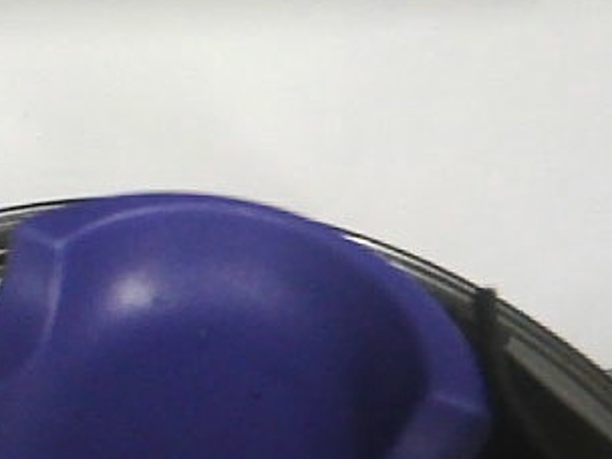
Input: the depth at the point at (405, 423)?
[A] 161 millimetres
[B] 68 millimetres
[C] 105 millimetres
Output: C
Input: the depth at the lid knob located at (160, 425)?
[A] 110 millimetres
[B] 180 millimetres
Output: A
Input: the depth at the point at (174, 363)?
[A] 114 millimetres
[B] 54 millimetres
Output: A
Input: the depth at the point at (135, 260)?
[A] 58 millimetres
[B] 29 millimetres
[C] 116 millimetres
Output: C
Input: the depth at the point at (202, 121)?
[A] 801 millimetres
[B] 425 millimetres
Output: B
